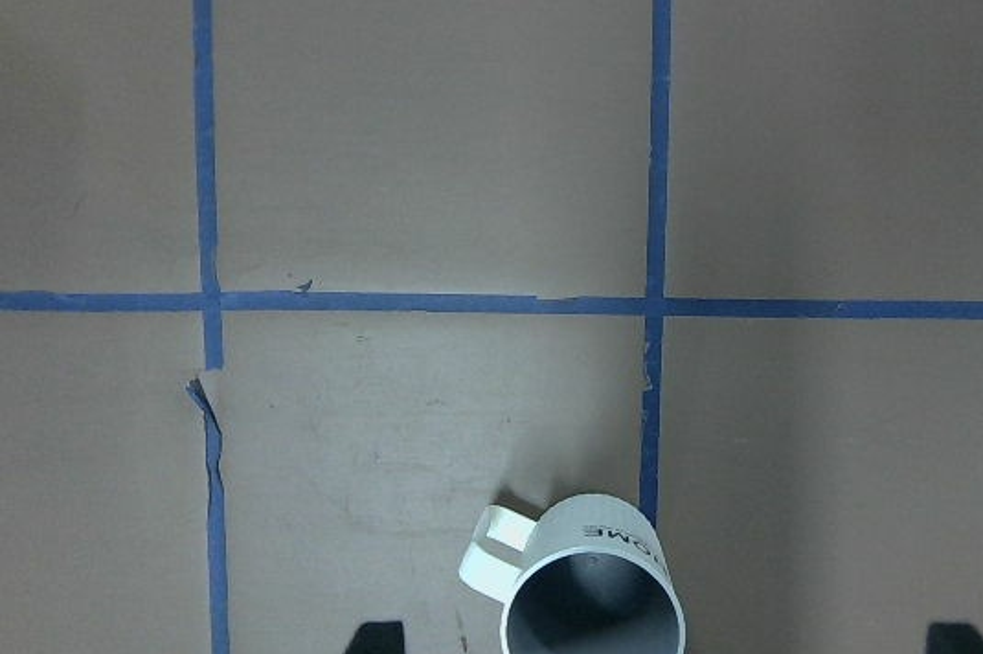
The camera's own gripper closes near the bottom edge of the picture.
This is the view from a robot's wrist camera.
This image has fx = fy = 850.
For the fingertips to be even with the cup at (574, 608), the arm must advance 30.2 cm.
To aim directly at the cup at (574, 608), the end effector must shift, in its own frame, down.
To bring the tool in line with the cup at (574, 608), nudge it left.
